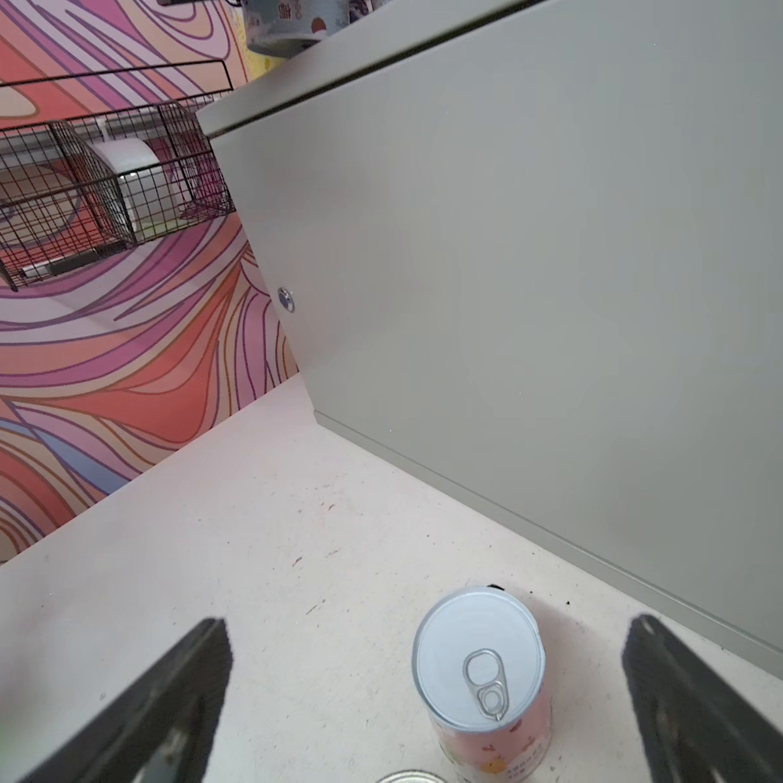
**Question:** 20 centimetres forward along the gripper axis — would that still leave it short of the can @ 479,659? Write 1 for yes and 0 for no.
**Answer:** 0

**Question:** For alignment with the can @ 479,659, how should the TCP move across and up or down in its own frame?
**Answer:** 3.2 centimetres right, 14.5 centimetres down

